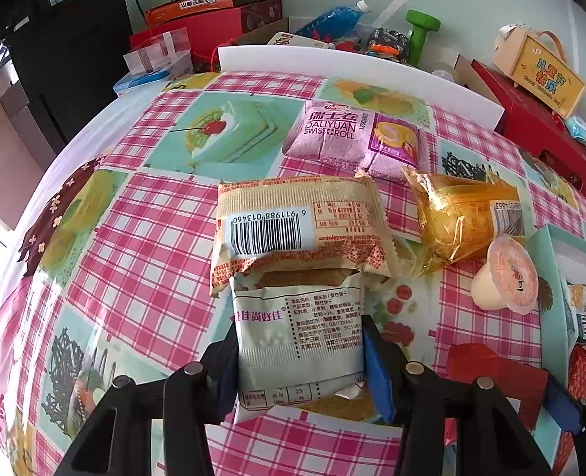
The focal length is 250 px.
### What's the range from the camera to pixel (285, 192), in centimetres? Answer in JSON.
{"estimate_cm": 11.8}

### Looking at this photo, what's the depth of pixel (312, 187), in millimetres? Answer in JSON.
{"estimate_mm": 119}

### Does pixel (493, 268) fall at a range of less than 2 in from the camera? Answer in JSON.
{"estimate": false}

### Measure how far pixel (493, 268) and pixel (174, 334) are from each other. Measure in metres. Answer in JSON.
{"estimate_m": 0.178}

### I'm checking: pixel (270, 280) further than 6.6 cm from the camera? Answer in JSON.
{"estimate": true}

